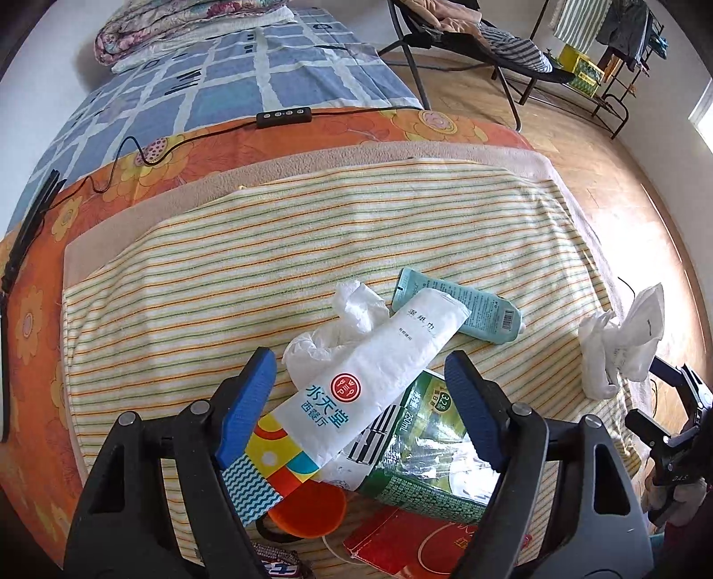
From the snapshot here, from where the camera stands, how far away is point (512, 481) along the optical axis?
43 mm

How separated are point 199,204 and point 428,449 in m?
0.242

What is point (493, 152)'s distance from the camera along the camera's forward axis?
28.8 cm

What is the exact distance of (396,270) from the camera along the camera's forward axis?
0.203 m

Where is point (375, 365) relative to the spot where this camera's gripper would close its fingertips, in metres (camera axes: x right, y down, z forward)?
(0.009, 0.008, 0.005)

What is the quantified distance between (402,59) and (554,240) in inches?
57.13

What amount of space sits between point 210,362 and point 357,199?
168mm

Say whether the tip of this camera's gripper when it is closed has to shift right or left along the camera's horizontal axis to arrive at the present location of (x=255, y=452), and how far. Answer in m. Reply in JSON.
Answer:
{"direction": "left", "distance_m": 0.045}

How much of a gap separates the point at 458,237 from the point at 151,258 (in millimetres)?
256

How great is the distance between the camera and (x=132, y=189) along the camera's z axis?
223 mm

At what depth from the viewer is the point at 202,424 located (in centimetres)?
6.1

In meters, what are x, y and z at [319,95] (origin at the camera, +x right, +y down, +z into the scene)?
(-0.060, -0.289, 0.356)

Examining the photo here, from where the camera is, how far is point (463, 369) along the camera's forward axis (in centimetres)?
9.2

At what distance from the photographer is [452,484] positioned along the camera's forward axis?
0.102m

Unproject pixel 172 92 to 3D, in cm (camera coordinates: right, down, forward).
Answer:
(-37.9, -38.6, 36.3)

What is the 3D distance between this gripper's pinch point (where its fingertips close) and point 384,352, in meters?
0.018

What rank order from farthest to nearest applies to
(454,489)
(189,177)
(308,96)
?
(308,96)
(189,177)
(454,489)

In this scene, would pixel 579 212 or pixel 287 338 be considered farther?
pixel 579 212

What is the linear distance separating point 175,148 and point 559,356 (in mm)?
472

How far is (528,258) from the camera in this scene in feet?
0.747

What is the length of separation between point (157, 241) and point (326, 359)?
6.59 inches

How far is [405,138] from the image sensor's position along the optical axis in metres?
0.305

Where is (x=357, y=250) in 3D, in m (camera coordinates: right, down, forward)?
(0.000, -0.023, 0.204)

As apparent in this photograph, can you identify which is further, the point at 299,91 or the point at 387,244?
the point at 299,91

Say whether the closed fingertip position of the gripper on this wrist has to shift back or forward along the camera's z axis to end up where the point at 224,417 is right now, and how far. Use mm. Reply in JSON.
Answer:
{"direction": "back", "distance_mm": 65}

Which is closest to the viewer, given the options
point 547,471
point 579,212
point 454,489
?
point 454,489

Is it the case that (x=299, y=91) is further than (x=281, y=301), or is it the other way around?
(x=299, y=91)
